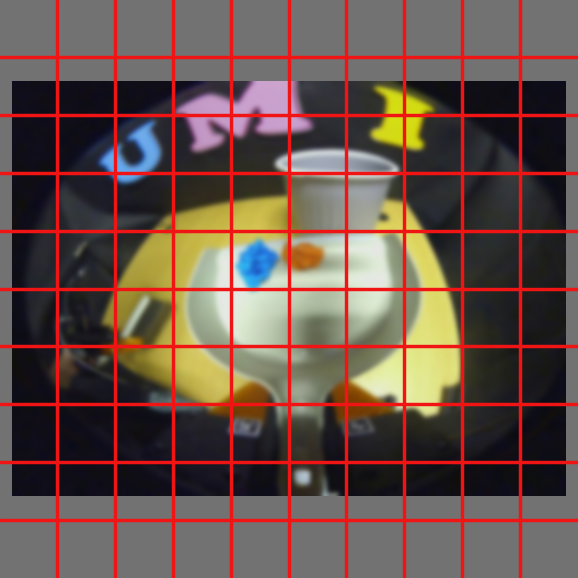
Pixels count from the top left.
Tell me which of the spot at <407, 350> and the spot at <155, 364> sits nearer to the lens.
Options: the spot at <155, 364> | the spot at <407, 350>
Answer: the spot at <407, 350>
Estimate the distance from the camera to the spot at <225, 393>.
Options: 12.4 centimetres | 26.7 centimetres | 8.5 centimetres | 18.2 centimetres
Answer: 18.2 centimetres
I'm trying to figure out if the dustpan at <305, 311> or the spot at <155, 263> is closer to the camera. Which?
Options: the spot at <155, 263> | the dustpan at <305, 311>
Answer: the dustpan at <305, 311>
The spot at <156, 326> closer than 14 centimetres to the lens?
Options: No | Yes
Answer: No
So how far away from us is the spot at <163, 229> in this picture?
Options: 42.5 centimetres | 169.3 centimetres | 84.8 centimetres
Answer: 42.5 centimetres
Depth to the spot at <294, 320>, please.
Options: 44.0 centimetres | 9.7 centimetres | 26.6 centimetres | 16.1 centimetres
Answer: 16.1 centimetres
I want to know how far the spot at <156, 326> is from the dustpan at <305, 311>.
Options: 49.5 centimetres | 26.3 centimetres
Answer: 26.3 centimetres
